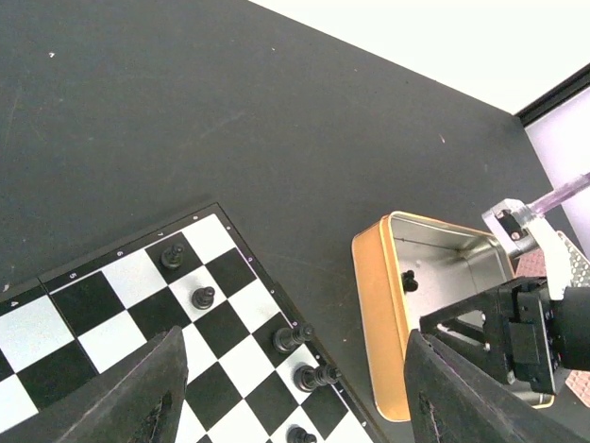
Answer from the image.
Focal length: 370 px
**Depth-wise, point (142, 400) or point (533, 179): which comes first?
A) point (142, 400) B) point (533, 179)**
A

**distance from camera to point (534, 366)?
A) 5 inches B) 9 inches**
B

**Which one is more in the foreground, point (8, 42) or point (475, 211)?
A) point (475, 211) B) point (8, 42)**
B

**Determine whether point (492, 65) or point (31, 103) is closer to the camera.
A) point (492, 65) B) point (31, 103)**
B

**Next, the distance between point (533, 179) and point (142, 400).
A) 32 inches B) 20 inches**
A

